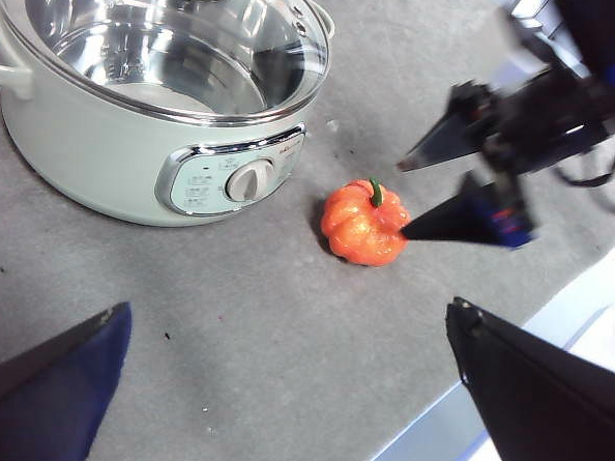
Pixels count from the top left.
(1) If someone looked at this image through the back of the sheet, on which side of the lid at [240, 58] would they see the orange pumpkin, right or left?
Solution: left
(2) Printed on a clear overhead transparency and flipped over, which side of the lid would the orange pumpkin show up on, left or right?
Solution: left
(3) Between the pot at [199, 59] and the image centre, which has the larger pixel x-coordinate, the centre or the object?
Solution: the centre
